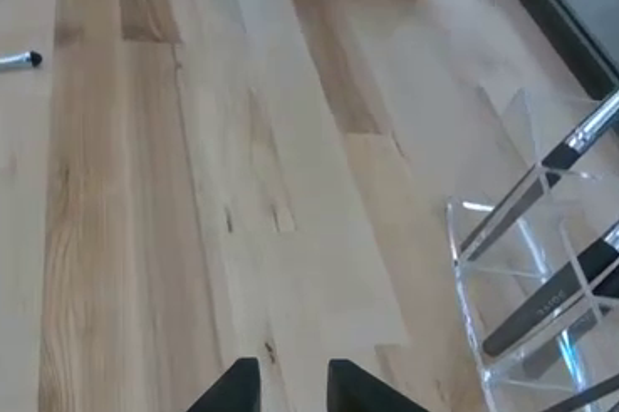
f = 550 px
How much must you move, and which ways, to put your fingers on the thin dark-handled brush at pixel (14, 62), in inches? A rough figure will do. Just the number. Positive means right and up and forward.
-6, +3, +10
